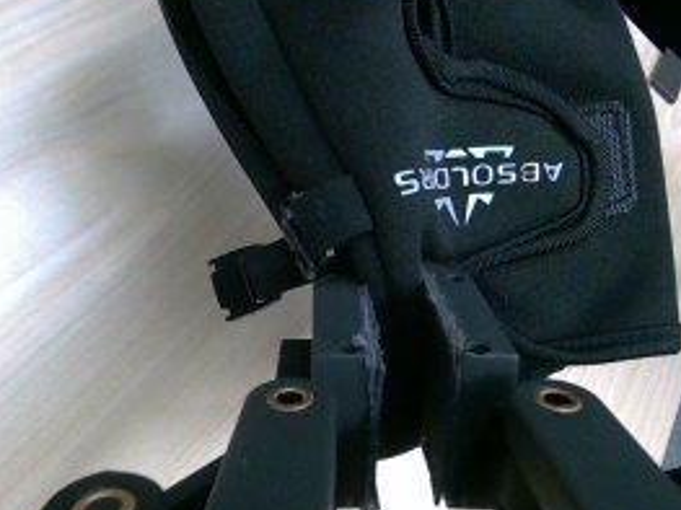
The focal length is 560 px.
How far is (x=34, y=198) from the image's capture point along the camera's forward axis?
172mm

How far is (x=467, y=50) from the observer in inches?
4.54

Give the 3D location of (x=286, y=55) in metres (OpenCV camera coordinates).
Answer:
(-0.009, -0.033, 0.095)

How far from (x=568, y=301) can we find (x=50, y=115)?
0.545 ft

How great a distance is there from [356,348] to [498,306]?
4.6 centimetres

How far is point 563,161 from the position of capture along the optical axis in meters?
0.120

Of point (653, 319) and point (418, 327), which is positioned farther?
point (653, 319)

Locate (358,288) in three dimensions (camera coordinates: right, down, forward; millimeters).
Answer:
(3, 6, 94)

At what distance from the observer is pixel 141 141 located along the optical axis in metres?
0.193

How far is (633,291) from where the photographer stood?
12.7 cm

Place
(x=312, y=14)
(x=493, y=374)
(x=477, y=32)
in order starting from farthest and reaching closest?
(x=477, y=32), (x=312, y=14), (x=493, y=374)

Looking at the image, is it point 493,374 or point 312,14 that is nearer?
point 493,374

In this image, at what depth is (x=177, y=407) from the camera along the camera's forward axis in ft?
0.545

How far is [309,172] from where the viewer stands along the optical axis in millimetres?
96

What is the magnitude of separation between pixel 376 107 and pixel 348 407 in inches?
2.00

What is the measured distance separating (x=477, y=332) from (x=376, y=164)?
1.34 inches

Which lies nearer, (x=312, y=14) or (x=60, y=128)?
(x=312, y=14)

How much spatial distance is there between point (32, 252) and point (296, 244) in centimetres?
10.9

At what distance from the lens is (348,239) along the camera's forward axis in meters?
0.095

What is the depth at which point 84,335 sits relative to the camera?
0.163 meters

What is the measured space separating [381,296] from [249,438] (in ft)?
0.132

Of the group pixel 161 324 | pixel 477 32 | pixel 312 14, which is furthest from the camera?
pixel 161 324

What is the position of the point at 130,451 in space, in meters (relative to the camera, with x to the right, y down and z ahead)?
(-0.059, 0.056, 0.156)
